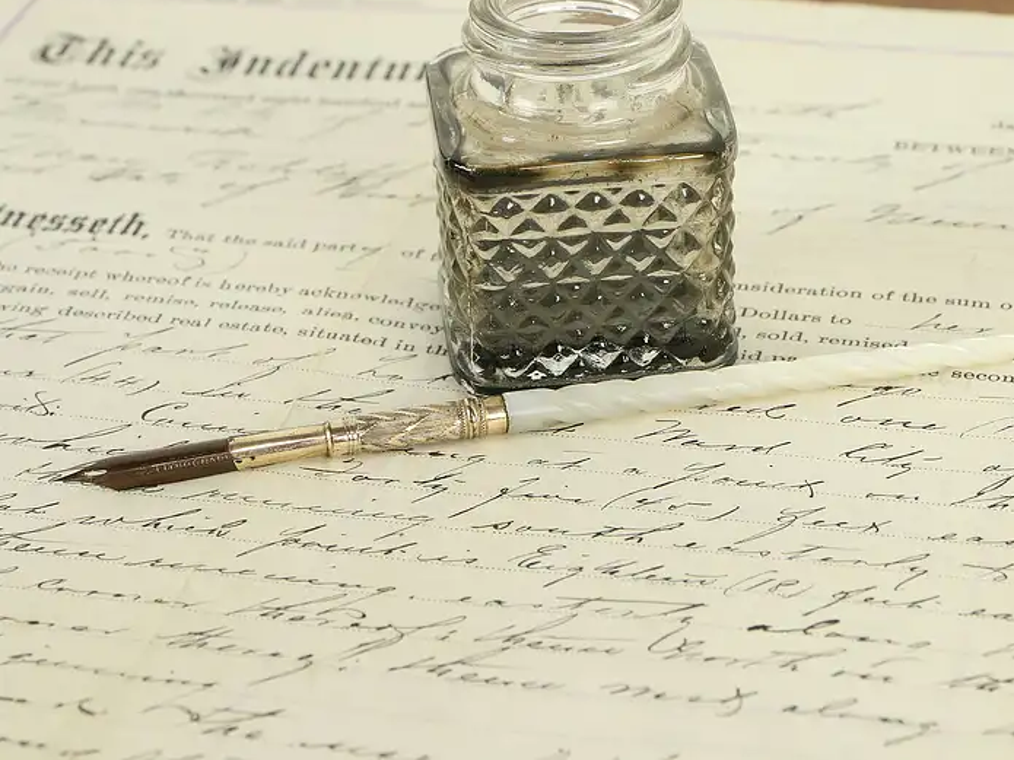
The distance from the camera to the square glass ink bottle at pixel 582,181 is 32.8 cm.
